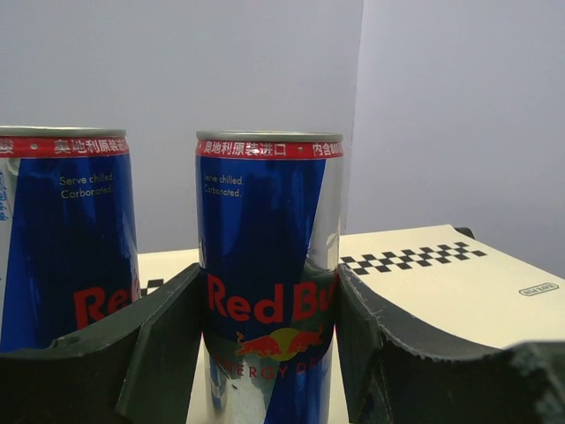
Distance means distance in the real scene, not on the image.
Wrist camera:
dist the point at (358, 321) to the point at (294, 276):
0.025 m.
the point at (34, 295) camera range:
0.096 m.
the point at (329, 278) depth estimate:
0.119 m.
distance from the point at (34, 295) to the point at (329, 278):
0.089 m.
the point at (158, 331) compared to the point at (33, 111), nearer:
The point at (158, 331).
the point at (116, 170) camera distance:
0.107 m.
